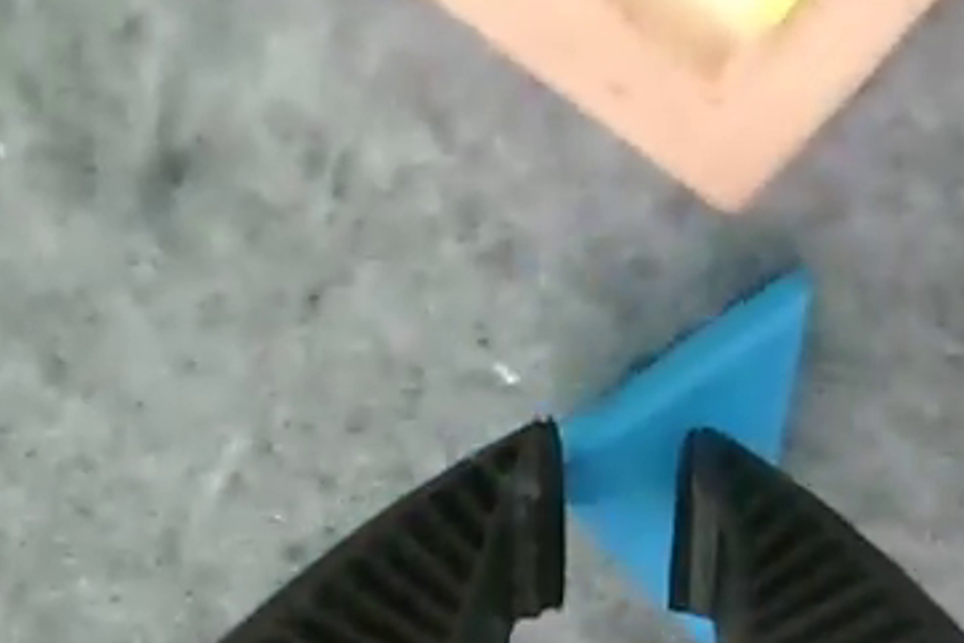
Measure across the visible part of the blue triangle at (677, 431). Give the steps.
Real span ≈ 3.5 cm
Edges: (595, 536), (805, 269)
Span in the image = √((805 - 595)² + (536 - 269)²) = 340 px
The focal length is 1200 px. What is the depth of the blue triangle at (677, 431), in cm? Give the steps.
Distance from the camera = focal length · real span / span in the image = 1200 · 3.5 / 340 = 12.4 cm
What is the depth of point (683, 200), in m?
0.119
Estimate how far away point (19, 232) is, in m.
0.122
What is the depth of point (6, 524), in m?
0.139
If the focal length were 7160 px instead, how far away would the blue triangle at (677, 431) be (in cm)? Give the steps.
Distance from the camera = focal length · real span / span in the image = 7160 · 3.5 / 340 = 73.7 cm
